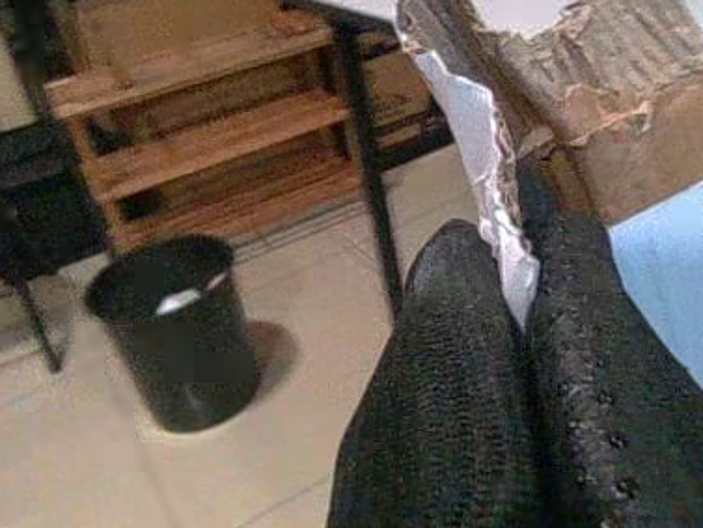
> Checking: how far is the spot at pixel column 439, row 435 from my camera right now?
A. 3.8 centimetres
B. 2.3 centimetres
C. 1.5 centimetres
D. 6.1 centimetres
D
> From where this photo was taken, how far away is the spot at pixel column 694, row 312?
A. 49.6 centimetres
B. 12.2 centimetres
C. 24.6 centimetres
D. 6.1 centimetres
B
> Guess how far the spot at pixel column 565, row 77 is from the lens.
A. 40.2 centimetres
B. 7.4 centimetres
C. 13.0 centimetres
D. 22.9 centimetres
C
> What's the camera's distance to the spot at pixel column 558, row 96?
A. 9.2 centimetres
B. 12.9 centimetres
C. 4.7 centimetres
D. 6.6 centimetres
B
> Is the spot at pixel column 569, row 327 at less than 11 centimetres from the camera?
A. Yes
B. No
A
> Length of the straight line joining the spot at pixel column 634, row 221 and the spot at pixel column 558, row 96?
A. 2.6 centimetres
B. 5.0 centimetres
A
